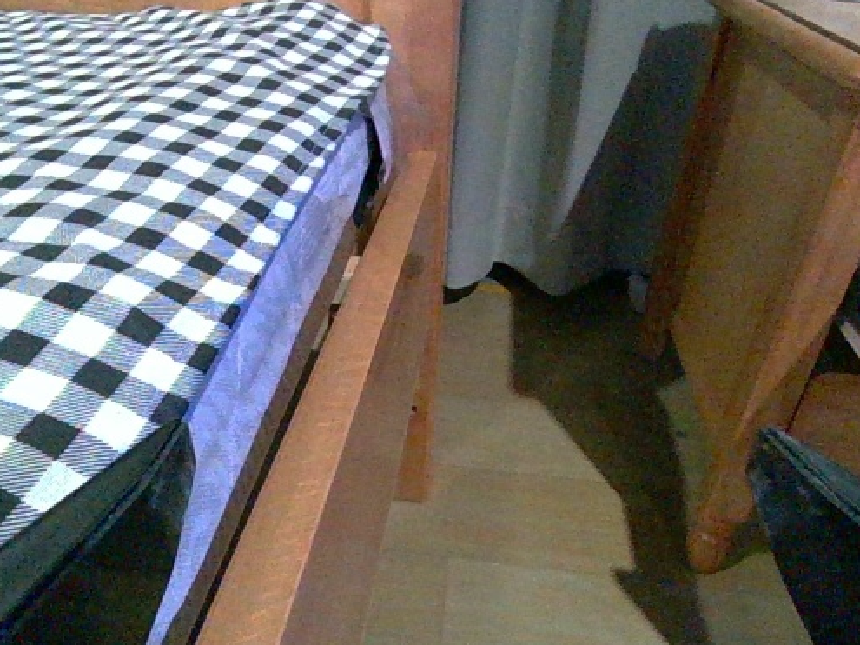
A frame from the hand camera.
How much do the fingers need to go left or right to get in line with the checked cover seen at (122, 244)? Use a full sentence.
Centering the tool tip on the checked cover calls for a sideways translation of 8.9 cm left.
